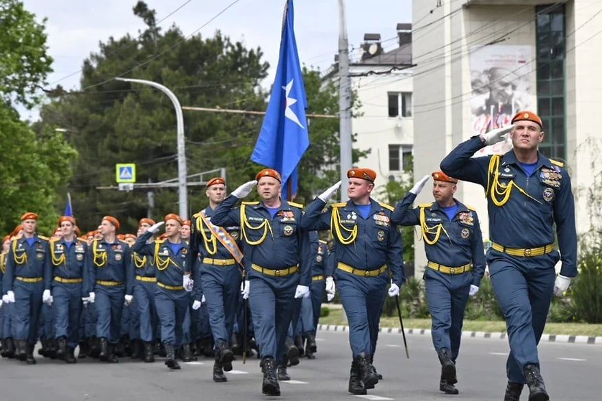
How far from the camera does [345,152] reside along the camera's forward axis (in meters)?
32.0

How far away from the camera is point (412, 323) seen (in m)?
34.8

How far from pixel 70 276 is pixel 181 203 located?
73.1 feet

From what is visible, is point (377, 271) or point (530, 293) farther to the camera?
point (377, 271)

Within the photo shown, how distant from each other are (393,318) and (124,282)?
59.2ft

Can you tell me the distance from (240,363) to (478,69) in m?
42.4

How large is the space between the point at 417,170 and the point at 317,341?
126 feet

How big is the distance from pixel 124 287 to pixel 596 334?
925cm

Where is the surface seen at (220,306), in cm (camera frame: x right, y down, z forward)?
(-85, 113, 1521)

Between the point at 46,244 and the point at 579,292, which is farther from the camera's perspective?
the point at 579,292

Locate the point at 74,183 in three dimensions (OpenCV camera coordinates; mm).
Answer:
(-12182, -899, 77698)

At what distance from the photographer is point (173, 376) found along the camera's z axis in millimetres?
16436

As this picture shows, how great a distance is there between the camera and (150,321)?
19763 millimetres

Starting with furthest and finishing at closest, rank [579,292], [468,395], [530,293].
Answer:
[579,292], [468,395], [530,293]

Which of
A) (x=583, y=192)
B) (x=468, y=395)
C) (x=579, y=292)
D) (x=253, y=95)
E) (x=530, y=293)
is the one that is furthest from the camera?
(x=253, y=95)

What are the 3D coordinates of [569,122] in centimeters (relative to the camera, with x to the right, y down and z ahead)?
(1137, -329, 6036)

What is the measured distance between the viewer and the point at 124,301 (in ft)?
67.5

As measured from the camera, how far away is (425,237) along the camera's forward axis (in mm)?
13338

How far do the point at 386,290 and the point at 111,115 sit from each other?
64.4m

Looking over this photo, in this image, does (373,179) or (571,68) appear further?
(571,68)

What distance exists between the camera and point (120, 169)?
6226 centimetres

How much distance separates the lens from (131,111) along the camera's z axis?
7451 centimetres

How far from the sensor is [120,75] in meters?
75.8
